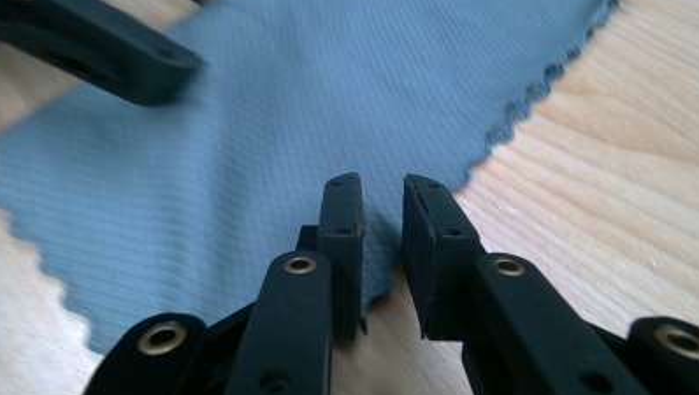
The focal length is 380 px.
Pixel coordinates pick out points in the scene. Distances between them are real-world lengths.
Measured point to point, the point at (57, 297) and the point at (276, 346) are 8.9 cm apart.
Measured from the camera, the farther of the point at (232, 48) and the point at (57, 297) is the point at (232, 48).
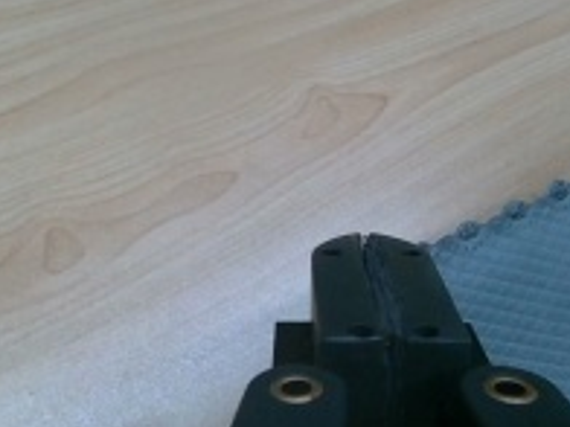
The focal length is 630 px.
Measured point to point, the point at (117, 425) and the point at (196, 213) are 6.8 cm apart.
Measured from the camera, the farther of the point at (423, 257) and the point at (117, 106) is the point at (117, 106).
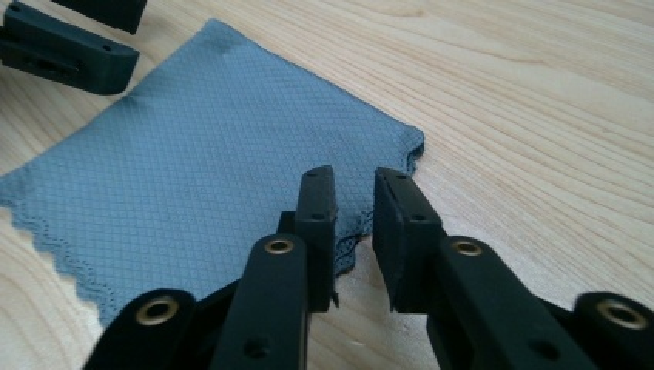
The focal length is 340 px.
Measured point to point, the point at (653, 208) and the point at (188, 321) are 15.5 cm apart.
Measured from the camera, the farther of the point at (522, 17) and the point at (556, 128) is the point at (522, 17).
